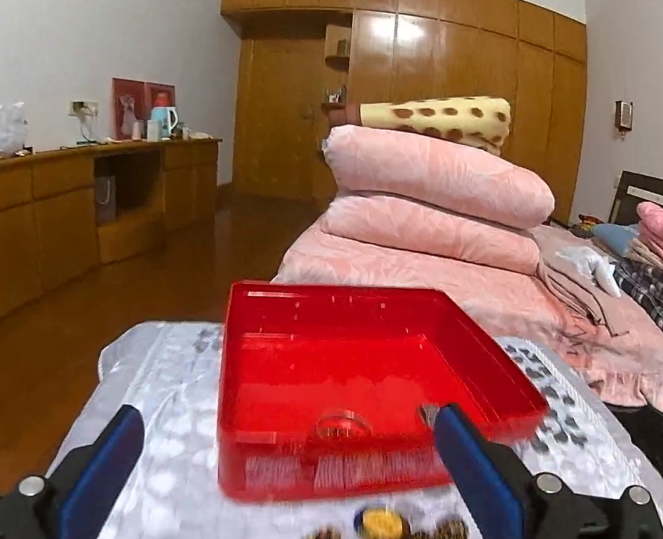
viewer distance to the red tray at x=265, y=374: 1.2 ft
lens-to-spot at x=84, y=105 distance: 5.6 ft
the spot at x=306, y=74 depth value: 11.4 ft
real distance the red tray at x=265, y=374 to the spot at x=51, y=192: 4.8 ft
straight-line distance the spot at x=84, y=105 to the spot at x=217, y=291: 4.8 ft
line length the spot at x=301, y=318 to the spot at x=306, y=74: 12.2 ft
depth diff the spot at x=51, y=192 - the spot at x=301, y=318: 2.6 ft
